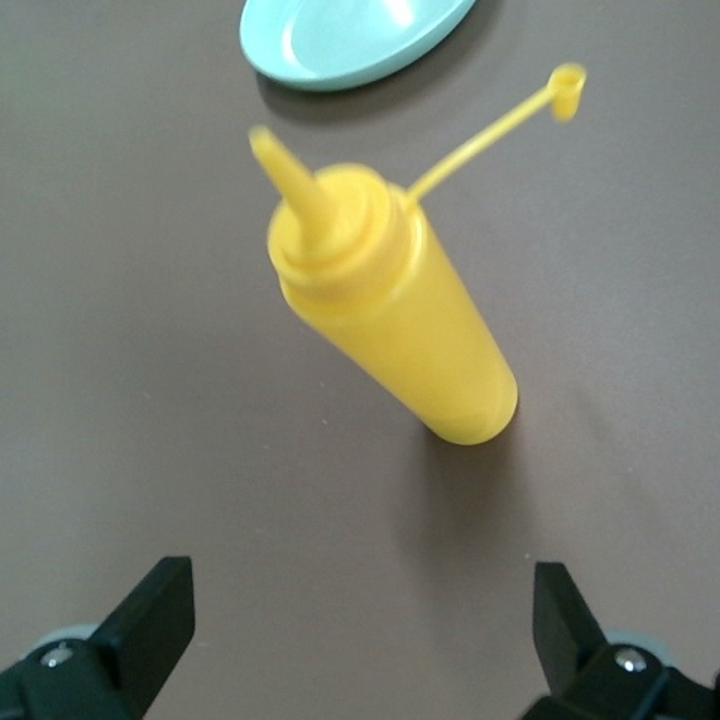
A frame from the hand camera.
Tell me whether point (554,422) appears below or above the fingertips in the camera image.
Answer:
above
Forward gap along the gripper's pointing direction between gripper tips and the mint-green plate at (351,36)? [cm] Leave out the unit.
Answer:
28.6
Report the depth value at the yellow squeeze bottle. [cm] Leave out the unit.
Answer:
15.6
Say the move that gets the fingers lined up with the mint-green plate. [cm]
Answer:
left 2.7, then up 26.4
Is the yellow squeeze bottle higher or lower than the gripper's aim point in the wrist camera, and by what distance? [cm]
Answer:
up 7.5
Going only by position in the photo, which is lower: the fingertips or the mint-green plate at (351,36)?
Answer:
the fingertips
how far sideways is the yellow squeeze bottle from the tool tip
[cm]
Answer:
right 0.6
